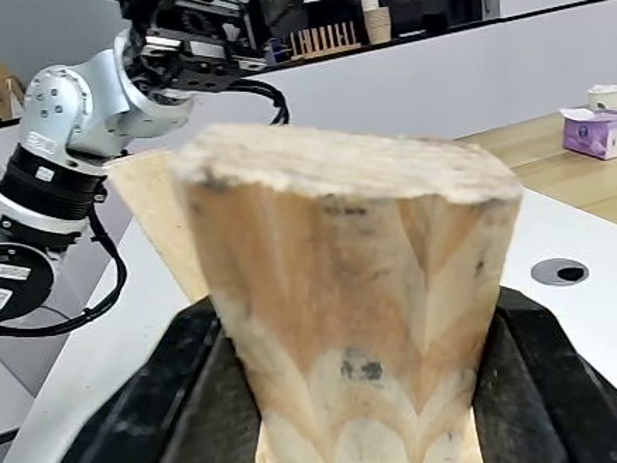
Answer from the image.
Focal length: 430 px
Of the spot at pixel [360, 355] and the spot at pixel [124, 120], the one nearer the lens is the spot at pixel [360, 355].
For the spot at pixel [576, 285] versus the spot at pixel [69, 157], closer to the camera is the spot at pixel [69, 157].
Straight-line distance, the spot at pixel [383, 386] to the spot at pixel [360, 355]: 8 mm.
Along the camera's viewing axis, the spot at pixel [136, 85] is 317 mm out.
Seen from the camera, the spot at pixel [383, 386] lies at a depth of 67 mm.
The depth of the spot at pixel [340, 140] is 69 mm.
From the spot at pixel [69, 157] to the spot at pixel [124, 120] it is 55 mm.
